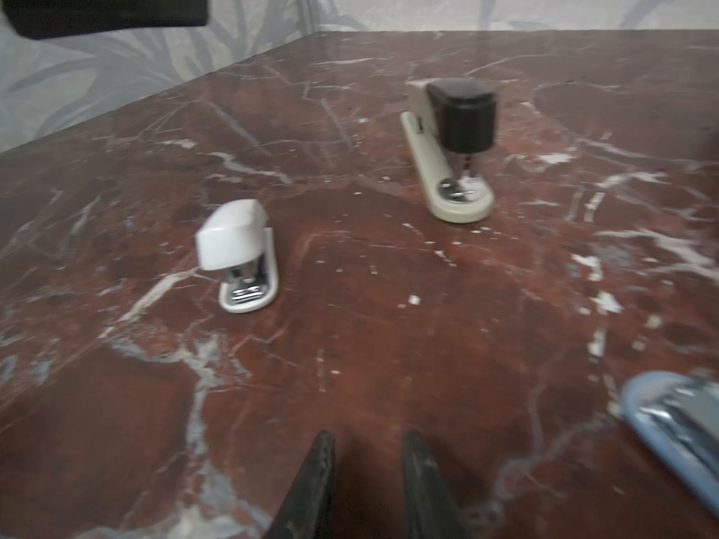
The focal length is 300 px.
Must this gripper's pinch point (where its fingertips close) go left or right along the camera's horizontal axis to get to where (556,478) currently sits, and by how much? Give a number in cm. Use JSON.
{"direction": "right", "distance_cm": 6.1}

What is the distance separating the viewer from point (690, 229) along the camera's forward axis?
153mm

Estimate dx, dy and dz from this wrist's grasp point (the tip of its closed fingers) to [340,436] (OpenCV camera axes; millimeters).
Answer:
(-7, 5, 14)

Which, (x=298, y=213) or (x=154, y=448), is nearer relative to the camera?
(x=154, y=448)

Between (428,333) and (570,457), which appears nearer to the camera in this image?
(570,457)

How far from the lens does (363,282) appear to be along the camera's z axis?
0.16m

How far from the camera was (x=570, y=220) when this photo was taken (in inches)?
6.67

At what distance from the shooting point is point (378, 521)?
9.1cm

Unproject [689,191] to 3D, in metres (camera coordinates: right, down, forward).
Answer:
(0.191, -0.042, 0.173)

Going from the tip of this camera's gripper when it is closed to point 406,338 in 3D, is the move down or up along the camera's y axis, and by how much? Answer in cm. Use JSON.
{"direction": "up", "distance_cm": 2.3}

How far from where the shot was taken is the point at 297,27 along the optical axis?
0.70 m

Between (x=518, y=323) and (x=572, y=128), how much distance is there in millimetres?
195

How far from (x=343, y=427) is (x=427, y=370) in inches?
1.49

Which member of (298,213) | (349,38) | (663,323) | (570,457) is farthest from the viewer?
(349,38)

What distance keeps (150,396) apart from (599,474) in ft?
0.55

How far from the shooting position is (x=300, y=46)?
57.7 centimetres

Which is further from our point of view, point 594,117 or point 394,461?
point 594,117

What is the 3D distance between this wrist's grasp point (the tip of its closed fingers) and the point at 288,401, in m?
0.04

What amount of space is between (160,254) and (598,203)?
268 mm

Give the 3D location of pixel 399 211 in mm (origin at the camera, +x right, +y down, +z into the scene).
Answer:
(26, -34, 194)

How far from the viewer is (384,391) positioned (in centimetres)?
11.7

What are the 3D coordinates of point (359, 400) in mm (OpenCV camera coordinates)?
(0, 47, 116)

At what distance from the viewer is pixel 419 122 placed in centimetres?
24.5

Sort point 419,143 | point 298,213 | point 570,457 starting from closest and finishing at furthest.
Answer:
point 570,457 → point 298,213 → point 419,143

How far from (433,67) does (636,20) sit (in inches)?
11.90

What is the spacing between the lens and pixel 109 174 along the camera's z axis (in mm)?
289

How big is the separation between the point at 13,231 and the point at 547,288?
14.62 inches
